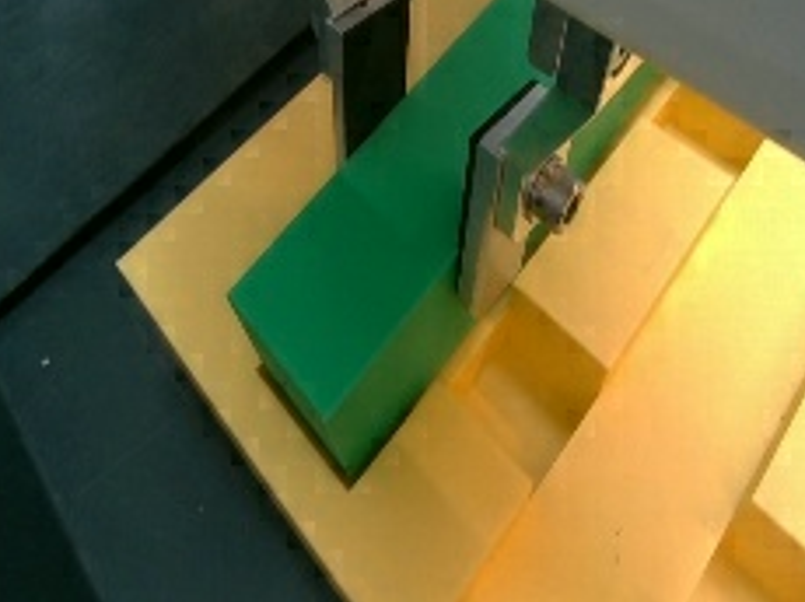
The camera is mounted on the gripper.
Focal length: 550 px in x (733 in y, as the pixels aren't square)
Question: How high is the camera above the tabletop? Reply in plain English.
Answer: The camera is at 0.185 meters.

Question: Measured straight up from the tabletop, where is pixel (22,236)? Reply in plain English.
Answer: It's 0.016 meters up.

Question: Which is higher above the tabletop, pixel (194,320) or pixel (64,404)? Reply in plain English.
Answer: Pixel (194,320) is higher.

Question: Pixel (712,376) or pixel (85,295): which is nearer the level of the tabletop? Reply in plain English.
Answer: It's pixel (85,295).

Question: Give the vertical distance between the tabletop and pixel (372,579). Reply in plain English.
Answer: Its height is 0.051 meters.

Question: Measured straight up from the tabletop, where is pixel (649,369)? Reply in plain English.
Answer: Its height is 0.043 meters.

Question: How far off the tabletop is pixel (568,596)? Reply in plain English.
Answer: It's 0.042 meters up.

